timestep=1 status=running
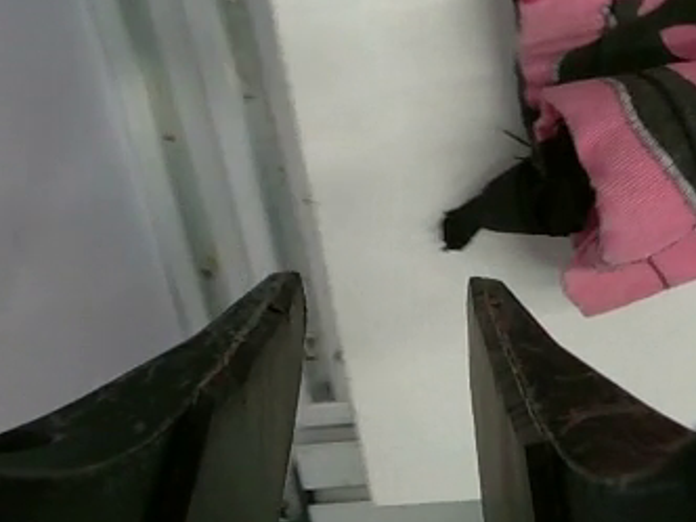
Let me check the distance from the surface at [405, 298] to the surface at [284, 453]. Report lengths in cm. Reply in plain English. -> Between the surface at [405, 298] and the surface at [284, 453], the distance is 12.5 cm.
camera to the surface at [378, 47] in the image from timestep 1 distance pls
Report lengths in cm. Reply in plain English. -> From where the picture was taken, the surface at [378, 47] in the image from timestep 1 is about 21.6 cm away.
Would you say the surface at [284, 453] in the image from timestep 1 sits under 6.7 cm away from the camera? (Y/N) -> N
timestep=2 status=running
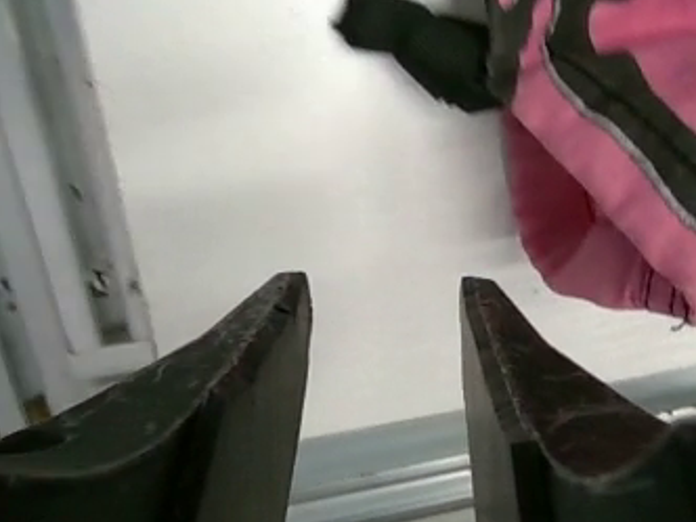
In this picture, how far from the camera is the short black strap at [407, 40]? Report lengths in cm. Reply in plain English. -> Seen from the camera, the short black strap at [407, 40] lies at a depth of 20.1 cm.
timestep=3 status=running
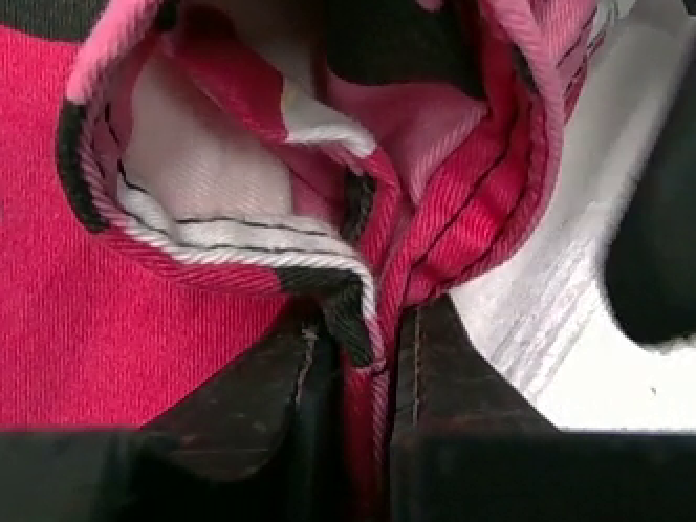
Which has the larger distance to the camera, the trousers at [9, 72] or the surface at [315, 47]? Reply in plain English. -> In this photo, of the trousers at [9, 72] and the surface at [315, 47], the more distant one is the trousers at [9, 72].
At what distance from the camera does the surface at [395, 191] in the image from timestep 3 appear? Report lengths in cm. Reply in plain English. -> The range from the camera to the surface at [395, 191] in the image from timestep 3 is 12.6 cm.
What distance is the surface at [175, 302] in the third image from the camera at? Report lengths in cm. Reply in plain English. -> Along the camera's viewing axis, the surface at [175, 302] in the third image is 15.7 cm out.
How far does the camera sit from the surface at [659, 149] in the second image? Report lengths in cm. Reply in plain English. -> The estimated depth of the surface at [659, 149] in the second image from the camera is 17.9 cm.
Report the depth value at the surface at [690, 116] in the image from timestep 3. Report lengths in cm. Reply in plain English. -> The picture puts the surface at [690, 116] in the image from timestep 3 at a depth of 8.5 cm.
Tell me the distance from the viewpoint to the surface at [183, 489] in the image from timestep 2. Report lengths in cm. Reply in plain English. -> From the lens, the surface at [183, 489] in the image from timestep 2 is about 8.1 cm away.
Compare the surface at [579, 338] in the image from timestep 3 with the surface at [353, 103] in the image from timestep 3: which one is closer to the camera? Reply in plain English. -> Comparing the surface at [579, 338] in the image from timestep 3 and the surface at [353, 103] in the image from timestep 3, the smaller distance from the camera belongs to the surface at [353, 103] in the image from timestep 3.
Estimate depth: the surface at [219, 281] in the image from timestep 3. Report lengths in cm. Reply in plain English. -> Measured from the camera, the surface at [219, 281] in the image from timestep 3 is 12.2 cm away.
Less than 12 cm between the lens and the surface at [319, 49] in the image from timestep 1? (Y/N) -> N
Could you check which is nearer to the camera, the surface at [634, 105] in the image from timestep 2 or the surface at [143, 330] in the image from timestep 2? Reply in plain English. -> Measured from the camera, the closer of the surface at [634, 105] in the image from timestep 2 and the surface at [143, 330] in the image from timestep 2 is the surface at [634, 105] in the image from timestep 2.
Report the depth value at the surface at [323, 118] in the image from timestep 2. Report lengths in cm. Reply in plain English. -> The z-distance from the camera to the surface at [323, 118] in the image from timestep 2 is 21.4 cm.
